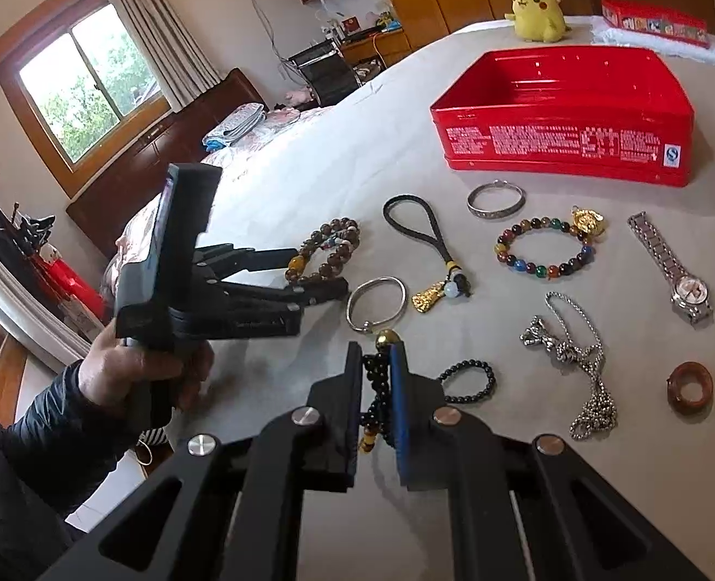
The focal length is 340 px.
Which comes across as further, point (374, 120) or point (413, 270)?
point (374, 120)

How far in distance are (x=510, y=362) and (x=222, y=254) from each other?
241mm

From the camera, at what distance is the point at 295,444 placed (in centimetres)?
7.0

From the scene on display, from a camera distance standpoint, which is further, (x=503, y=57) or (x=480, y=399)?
(x=503, y=57)

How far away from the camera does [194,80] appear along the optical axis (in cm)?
201.4

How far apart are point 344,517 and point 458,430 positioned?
4.85 inches

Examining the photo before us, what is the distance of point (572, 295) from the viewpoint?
174mm

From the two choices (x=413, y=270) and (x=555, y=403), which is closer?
(x=555, y=403)

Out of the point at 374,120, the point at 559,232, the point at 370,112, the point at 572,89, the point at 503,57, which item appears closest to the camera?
the point at 559,232

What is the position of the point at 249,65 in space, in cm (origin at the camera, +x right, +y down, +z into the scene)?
(-98.2, -195.2, 234.8)

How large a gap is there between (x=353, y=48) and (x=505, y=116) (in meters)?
2.800

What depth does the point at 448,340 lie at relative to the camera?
19.6 cm

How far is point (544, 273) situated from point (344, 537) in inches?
7.67

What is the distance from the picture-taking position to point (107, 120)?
5.861 feet

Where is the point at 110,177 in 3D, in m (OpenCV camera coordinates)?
(-1.833, -0.784, 1.857)

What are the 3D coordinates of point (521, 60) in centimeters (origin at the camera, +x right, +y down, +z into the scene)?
(22.3, -31.6, 34.0)

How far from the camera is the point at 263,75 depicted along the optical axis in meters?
2.463

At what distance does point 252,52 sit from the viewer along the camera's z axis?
232.1 cm

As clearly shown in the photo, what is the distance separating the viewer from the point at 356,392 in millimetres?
93

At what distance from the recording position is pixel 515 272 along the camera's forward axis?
0.205 m

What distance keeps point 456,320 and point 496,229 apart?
0.279ft

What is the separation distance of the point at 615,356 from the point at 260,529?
0.592 ft

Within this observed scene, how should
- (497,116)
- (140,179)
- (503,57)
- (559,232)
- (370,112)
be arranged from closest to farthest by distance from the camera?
(559,232) → (497,116) → (503,57) → (370,112) → (140,179)
